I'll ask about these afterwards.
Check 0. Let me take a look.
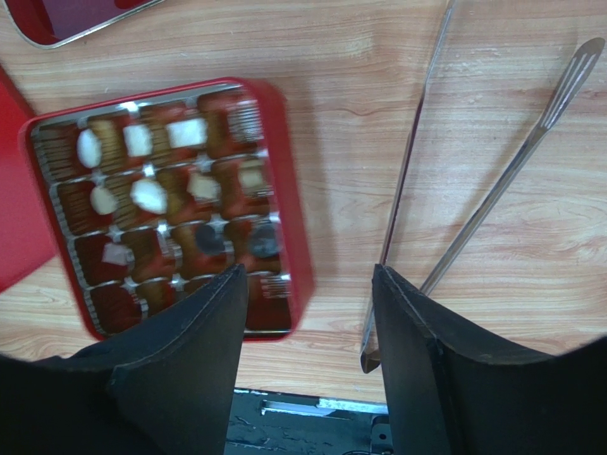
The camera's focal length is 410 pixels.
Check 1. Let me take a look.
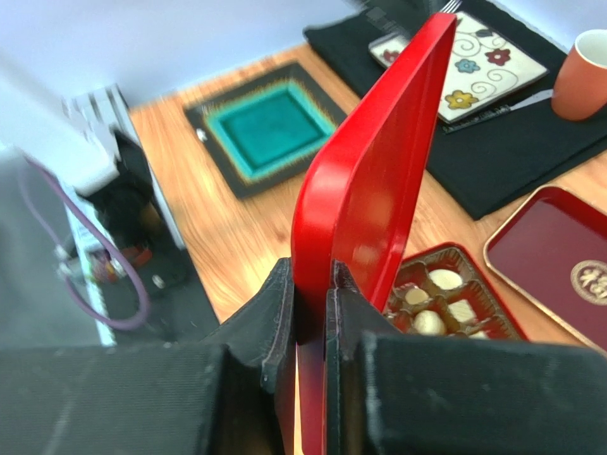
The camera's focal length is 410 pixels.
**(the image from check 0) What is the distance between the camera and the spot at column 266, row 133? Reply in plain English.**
Roughly 278 millimetres.

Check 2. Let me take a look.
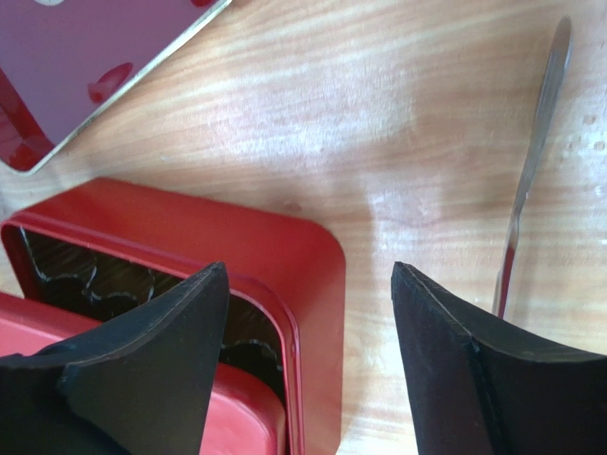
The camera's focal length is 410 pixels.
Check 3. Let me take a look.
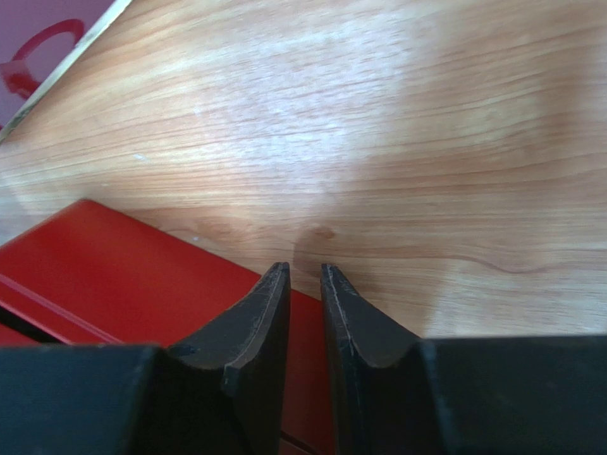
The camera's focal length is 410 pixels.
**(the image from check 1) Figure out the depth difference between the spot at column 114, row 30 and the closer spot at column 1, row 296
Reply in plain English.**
The gap is 140 millimetres.

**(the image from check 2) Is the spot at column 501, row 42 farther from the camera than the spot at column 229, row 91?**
No

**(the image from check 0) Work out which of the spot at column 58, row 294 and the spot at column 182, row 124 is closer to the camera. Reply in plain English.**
I'd say the spot at column 182, row 124.

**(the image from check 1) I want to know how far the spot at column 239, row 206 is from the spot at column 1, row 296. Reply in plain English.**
I'd say 321 millimetres.

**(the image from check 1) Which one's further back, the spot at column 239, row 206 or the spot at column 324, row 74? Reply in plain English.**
The spot at column 324, row 74, it's more distant.

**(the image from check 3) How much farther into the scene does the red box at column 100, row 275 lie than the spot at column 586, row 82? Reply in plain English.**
The red box at column 100, row 275 is 76 millimetres farther back.

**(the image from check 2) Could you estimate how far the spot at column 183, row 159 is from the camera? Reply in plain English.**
221 millimetres.

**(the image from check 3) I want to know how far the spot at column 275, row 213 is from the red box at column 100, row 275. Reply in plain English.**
Roughly 75 millimetres in a straight line.

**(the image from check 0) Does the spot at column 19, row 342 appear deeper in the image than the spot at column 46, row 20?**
Yes

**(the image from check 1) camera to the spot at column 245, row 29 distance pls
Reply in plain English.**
737 millimetres or so.

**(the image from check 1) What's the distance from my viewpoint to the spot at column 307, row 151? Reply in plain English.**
About 596 millimetres.

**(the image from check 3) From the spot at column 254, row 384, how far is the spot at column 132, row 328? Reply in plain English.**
Approximately 94 millimetres.

